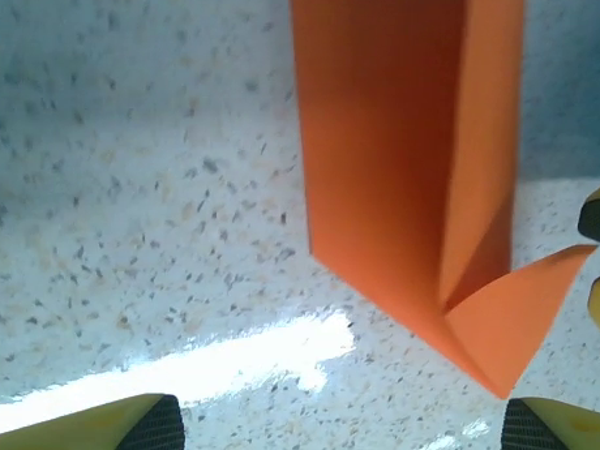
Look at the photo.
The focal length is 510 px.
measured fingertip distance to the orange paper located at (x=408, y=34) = 0.13 m
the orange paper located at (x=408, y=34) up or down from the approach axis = up
